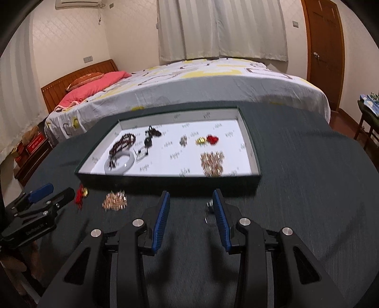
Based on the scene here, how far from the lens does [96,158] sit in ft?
0.930

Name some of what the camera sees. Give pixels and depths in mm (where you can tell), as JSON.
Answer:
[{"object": "door", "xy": [324, 52]}, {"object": "dark cloth-covered table", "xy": [308, 189], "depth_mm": 161}, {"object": "silver rings", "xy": [209, 205]}, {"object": "tassel", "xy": [80, 193], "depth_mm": 210}, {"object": "bed", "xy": [213, 78], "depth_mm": 466}]

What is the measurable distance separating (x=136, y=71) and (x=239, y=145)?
2207 millimetres

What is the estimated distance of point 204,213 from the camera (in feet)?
0.561

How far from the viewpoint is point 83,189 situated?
220 millimetres

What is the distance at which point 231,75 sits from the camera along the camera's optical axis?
1.473 ft

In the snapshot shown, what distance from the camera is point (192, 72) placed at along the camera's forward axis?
62.1cm

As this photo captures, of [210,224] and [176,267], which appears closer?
[176,267]

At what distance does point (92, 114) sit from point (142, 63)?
1.549 m

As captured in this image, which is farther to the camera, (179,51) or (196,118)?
(179,51)

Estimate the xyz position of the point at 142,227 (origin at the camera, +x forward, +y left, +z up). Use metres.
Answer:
(0.072, 0.028, -0.038)

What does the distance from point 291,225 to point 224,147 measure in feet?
0.563

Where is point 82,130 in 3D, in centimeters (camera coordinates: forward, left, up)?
(73.1, 70.7, 18.1)

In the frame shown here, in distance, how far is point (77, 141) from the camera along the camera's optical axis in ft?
1.352

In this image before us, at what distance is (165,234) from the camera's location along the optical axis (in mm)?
156

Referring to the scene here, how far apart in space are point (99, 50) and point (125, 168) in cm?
237.1

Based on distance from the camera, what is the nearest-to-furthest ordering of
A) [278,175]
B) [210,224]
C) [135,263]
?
1. [135,263]
2. [210,224]
3. [278,175]

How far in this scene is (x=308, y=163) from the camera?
19.6 centimetres
